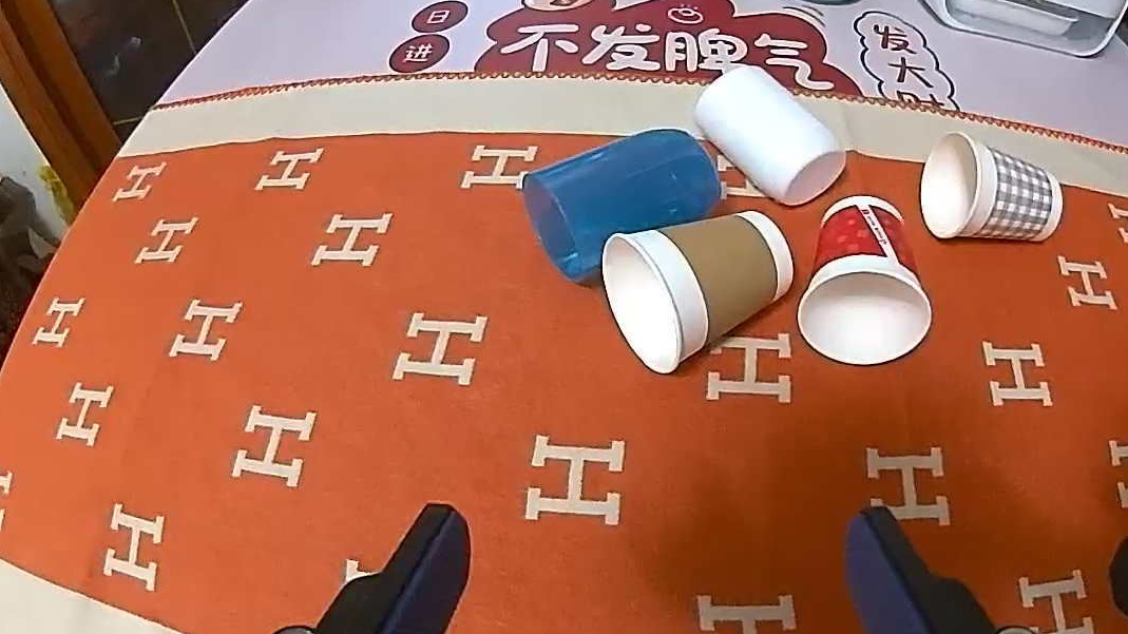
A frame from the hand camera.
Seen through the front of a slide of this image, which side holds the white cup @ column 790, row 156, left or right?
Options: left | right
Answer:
right
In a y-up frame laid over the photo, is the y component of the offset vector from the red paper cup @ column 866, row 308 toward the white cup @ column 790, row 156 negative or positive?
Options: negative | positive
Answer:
positive
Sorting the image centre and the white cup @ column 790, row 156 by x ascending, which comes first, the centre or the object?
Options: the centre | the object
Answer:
the centre
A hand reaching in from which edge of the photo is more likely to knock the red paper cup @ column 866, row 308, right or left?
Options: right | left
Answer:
right
